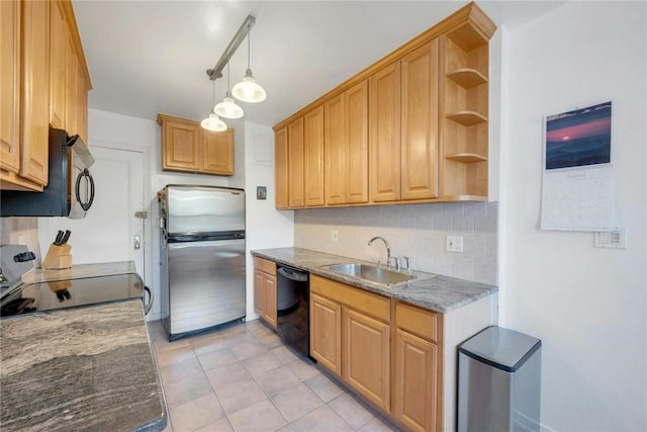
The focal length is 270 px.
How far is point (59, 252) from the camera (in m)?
2.148
